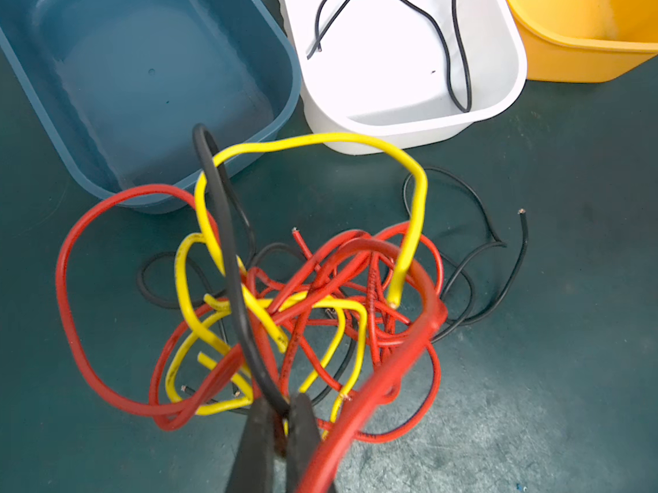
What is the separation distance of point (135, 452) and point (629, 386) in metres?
0.353

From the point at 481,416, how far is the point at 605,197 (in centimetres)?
20.1

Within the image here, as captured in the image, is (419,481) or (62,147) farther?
(419,481)

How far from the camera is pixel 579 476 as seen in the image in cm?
31.2

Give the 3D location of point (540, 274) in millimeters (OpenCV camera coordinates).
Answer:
(160, 17, 335)

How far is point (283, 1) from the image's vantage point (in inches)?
10.73

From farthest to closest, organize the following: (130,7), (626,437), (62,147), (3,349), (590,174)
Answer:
(590,174) > (626,437) > (130,7) > (3,349) > (62,147)

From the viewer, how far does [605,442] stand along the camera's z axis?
320 millimetres

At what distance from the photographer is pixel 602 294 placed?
1.122 ft

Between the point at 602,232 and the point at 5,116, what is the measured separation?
0.491 metres

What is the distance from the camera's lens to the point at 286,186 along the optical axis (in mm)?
305

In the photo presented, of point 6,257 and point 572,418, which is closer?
point 6,257

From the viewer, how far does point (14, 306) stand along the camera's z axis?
0.250 metres

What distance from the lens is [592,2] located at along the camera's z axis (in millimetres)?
397

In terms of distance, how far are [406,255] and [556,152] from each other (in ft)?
0.994

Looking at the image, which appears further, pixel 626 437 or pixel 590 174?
pixel 590 174

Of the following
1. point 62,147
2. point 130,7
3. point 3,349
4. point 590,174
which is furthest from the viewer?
point 590,174

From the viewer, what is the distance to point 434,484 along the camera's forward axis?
29.1 centimetres

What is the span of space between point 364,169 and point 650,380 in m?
0.253

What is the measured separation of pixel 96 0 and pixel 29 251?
208mm

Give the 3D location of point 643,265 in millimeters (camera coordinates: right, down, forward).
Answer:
(245, 10, 353)

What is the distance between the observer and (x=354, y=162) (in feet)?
1.052

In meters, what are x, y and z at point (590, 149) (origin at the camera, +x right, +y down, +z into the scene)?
(0.221, -0.082, 0.367)
